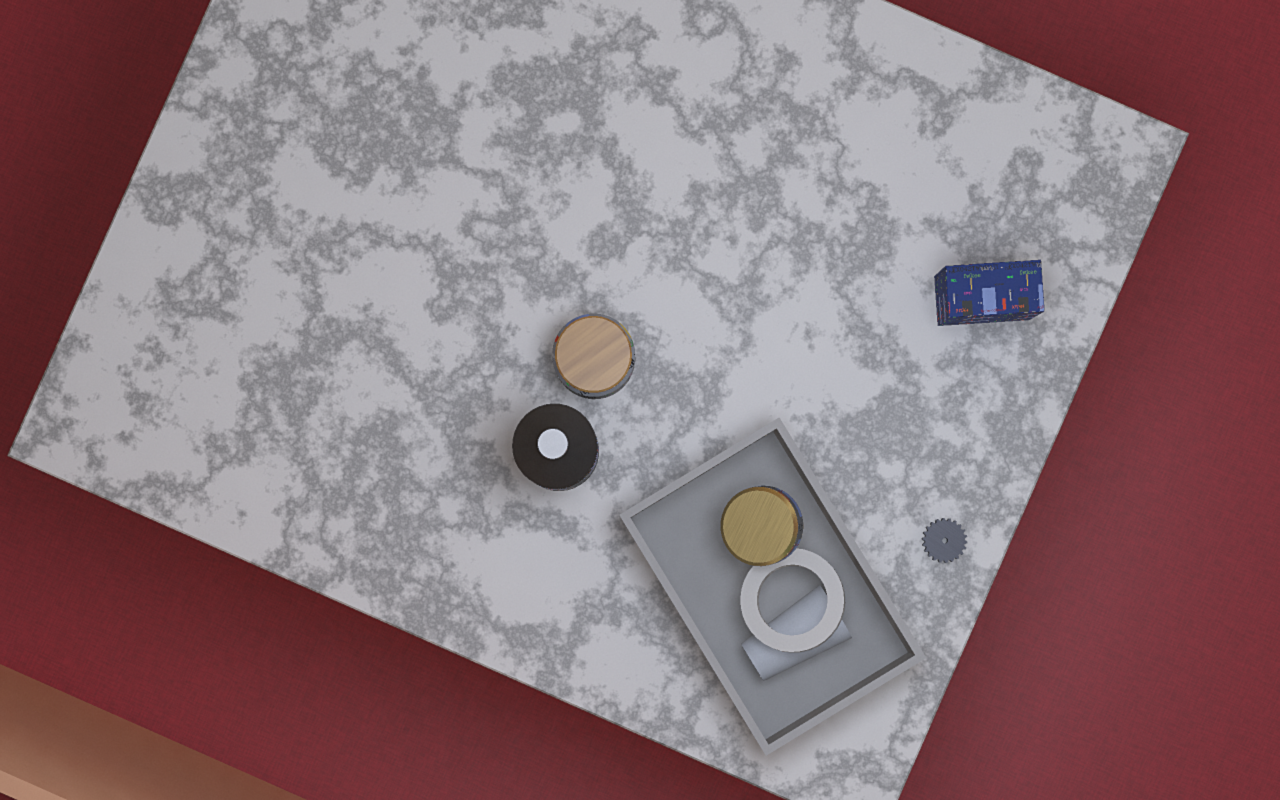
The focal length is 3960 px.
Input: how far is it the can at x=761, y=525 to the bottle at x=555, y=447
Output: 1.0ft.
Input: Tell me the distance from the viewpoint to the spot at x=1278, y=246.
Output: 16.5ft.
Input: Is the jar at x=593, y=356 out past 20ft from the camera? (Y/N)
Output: N.
